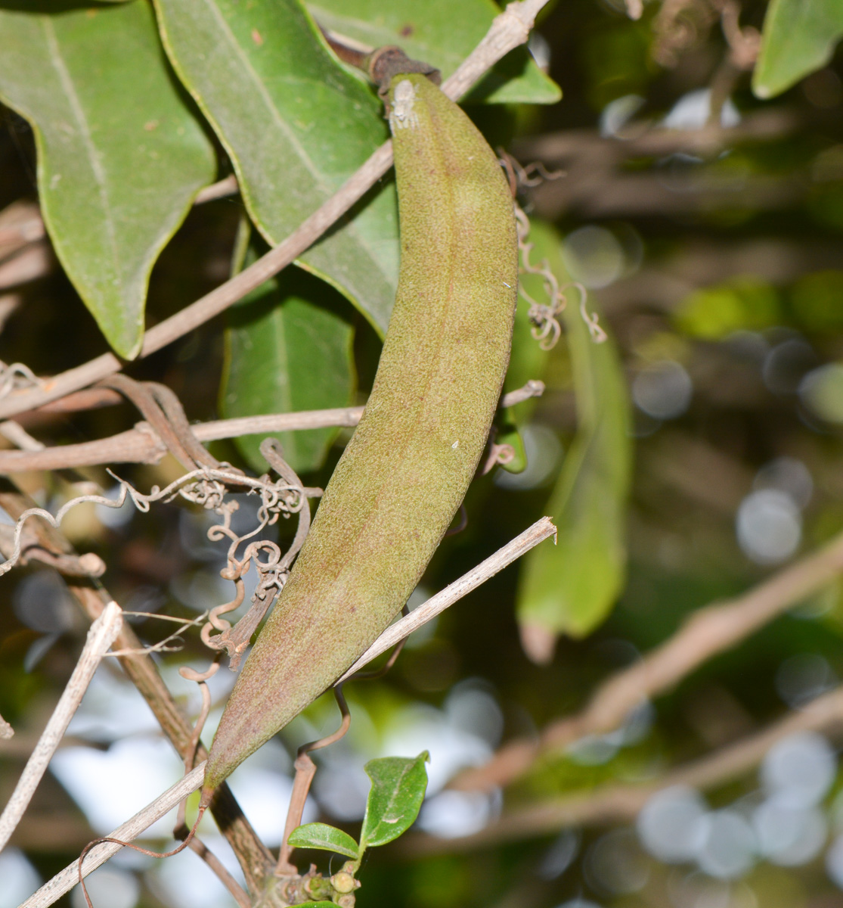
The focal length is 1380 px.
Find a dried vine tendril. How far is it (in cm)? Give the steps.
Position in the image: (553, 295)
Edge pixels: (516, 206), (595, 342)
Size in pixels = sqrt((595 - 516)^2 + (342 - 206)^2) = 157 px
Real size ≈ 3.2 cm
Distance = focal length * real size / size in pixels = 1380 * 3.2 / 157 = 28.1 cm
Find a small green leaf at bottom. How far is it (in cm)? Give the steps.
Position in the image: (393, 797)
Edge pixels: (370, 847), (422, 750)
Size in pixels = sqrt((422 - 370)^2 + (847 - 750)^2) = 110 px
Real size ≈ 1.8 cm
Distance = focal length * real size / size in pixels = 1380 * 1.8 / 110 = 22.6 cm
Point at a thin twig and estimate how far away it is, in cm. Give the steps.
Position in the image: (454, 591)
Edge pixels: (336, 682), (551, 522)
Size in pixels = sqrt((551 - 336)^2 + (682 - 522)^2) = 268 px
Real size ≈ 4.2 cm
Distance = focal length * real size / size in pixels = 1380 * 4.2 / 268 = 21.6 cm
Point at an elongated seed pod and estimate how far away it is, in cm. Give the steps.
Position in the image: (398, 424)
Edge pixels: (203, 800), (480, 135)
Size in pixels = sqrt((480 - 203)^2 + (800 - 135)^2) = 720 px
Real size ≈ 11.0 cm
Distance = focal length * real size / size in pixels = 1380 * 11.0 / 720 = 21.1 cm
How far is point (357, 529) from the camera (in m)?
0.20
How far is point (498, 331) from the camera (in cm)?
22.0
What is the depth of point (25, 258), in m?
0.31
